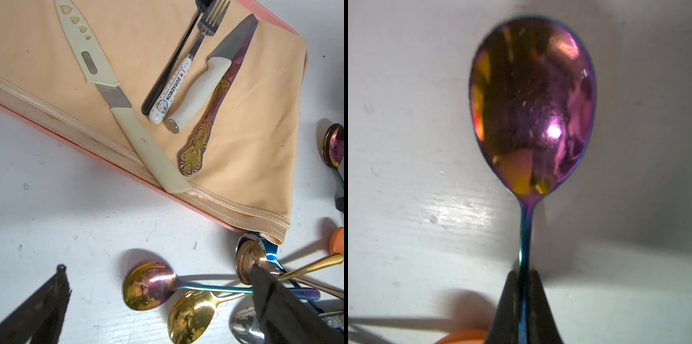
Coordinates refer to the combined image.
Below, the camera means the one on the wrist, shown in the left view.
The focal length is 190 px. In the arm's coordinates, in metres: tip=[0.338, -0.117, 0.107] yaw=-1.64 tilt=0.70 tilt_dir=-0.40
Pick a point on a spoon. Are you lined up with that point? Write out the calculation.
Spoon: at (333, 146)
Going straight down, the gripper lands at: (134, 243)
Offset right in the picture ≈ 0.258 m
Offset up in the picture ≈ 0.105 m
Picture right, in the arm's axes = (cos(yaw), sin(yaw)) = (cos(-1.64), sin(-1.64)) = (-0.069, -0.998)
Picture up, in the arm's axes = (-sin(yaw), cos(yaw)) = (0.998, -0.069)
Move = offset right · picture right + offset up · picture up = 0.258 · (-0.069, -0.998) + 0.105 · (0.998, -0.069) = (0.087, -0.265) m
New position = tip + move = (0.338, -0.117) + (0.087, -0.265) = (0.425, -0.382) m
Distance to move = √(0.087² + (-0.265)²) = 0.279 m
Lined up (within 0.02 m)? 0.279 ≥ 0.02, so no
